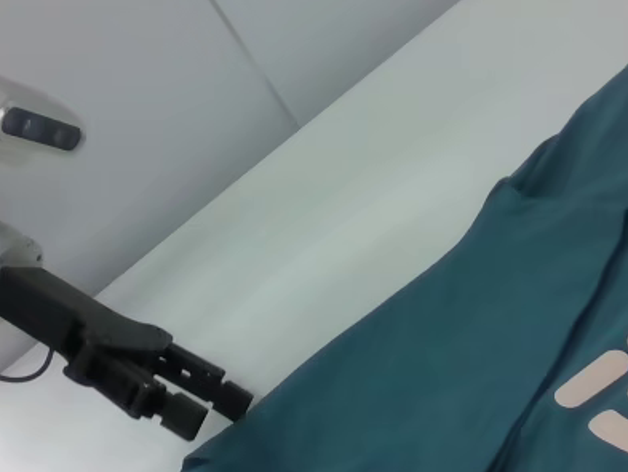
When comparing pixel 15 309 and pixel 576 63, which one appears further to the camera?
pixel 576 63

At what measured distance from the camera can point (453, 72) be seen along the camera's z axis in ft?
2.552

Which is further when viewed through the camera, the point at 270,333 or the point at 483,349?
the point at 270,333

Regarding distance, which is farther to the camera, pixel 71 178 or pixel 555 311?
pixel 71 178

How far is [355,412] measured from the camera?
0.494 meters

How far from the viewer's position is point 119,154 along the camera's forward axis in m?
0.887

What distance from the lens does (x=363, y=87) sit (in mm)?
868

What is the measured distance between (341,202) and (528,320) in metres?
0.264

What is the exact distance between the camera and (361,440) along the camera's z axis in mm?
475

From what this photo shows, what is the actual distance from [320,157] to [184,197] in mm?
178

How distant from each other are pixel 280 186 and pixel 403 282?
0.814ft

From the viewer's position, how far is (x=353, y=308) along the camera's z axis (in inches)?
23.27

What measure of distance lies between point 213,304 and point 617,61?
32.1cm

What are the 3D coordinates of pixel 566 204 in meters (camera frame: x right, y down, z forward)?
(0.132, -0.017, 0.516)

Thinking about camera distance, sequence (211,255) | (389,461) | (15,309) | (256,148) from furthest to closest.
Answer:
1. (256,148)
2. (211,255)
3. (15,309)
4. (389,461)

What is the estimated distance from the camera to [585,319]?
45.3 cm

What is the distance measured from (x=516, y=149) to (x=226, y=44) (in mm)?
362

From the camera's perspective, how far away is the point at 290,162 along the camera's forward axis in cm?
83.5

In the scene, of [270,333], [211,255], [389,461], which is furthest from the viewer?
[211,255]

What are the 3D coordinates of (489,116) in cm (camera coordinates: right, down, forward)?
(12.2, -8.3, 68.1)

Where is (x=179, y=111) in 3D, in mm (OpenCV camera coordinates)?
(-125, -116, 898)

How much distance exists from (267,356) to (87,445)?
0.146 meters

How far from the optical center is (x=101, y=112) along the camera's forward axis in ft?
2.856
